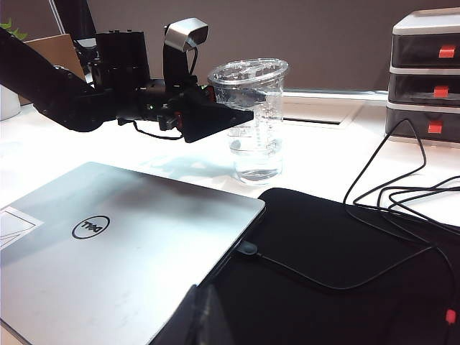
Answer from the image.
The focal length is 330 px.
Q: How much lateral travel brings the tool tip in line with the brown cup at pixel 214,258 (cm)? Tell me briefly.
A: I'd need a view that shows the brown cup, and this one doesn't.
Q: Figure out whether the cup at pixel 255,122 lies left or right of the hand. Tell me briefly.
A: Confirmed: right.
